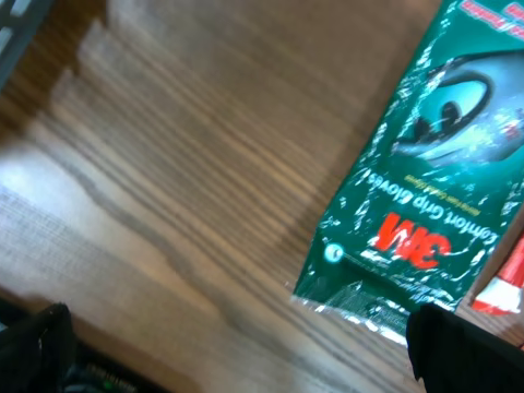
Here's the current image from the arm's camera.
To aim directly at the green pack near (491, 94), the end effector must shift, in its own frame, up.
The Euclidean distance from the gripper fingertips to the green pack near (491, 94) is 9.7 inches.
